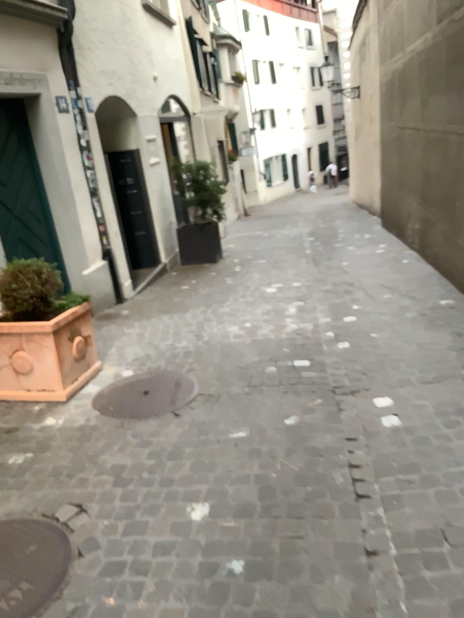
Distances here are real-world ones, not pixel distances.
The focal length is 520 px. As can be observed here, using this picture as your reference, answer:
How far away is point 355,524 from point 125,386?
6.57ft

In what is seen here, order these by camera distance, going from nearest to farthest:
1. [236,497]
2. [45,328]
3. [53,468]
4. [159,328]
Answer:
[236,497]
[53,468]
[45,328]
[159,328]

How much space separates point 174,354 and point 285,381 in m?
1.10

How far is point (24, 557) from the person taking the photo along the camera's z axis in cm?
210

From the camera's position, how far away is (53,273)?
12.2 ft

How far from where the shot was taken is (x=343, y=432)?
2.73 m

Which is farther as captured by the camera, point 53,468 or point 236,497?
point 53,468

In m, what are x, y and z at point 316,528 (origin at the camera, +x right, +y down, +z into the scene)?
(0.33, 0.88, 2.06)

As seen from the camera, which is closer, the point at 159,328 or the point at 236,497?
the point at 236,497

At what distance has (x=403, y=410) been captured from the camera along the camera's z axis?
285 cm

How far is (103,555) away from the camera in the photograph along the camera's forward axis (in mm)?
2055

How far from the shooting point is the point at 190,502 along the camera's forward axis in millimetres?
2299

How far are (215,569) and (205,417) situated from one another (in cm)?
121

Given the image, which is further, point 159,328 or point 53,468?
point 159,328

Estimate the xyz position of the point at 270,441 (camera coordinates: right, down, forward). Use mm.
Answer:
(197, 702, 2715)

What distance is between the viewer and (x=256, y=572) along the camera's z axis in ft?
6.14

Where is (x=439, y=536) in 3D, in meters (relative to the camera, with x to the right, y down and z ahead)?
(0.77, 0.86, 1.95)

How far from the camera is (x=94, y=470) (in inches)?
104

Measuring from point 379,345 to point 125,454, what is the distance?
2.04m

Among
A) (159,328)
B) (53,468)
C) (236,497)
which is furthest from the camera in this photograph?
(159,328)

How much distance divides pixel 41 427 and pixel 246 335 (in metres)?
1.89

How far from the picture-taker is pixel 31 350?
3469 millimetres

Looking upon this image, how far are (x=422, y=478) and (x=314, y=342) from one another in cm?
189
